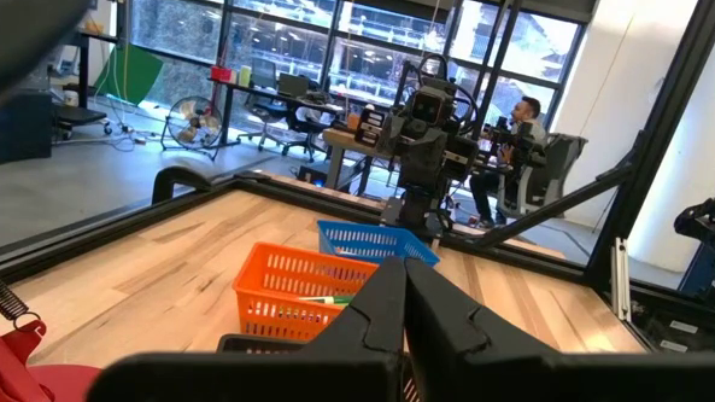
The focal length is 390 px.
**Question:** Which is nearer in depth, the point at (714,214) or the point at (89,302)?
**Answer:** Closer: the point at (89,302)

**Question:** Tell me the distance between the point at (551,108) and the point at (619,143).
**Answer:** Estimated: 0.68m.

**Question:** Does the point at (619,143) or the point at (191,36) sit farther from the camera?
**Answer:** The point at (191,36) is farther.

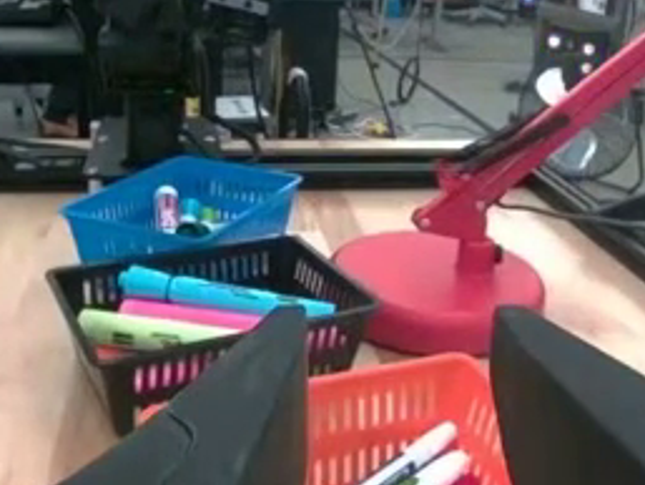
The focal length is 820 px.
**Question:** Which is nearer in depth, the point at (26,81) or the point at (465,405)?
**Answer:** Closer: the point at (465,405)

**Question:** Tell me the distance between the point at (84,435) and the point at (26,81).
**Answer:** Estimated: 0.82m.

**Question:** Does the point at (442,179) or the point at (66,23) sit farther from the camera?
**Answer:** The point at (66,23) is farther.

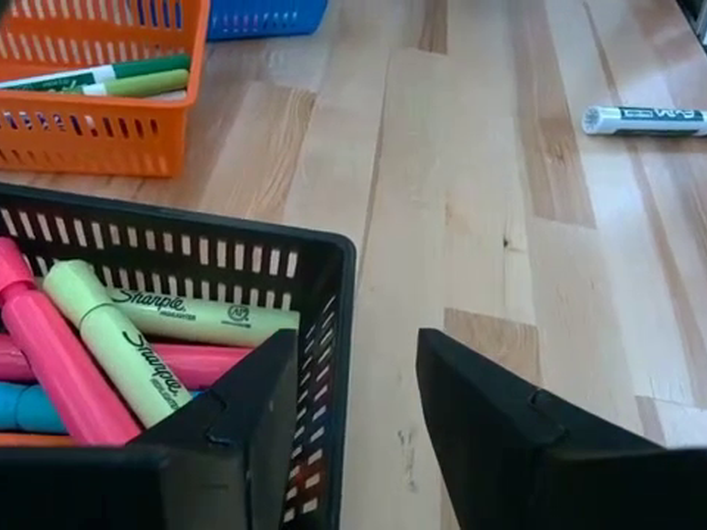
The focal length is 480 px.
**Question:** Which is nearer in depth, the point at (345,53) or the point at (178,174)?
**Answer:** Closer: the point at (178,174)

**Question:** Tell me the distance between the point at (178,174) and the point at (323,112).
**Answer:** Estimated: 0.10m.

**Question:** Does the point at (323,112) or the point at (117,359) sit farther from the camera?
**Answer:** The point at (323,112) is farther.

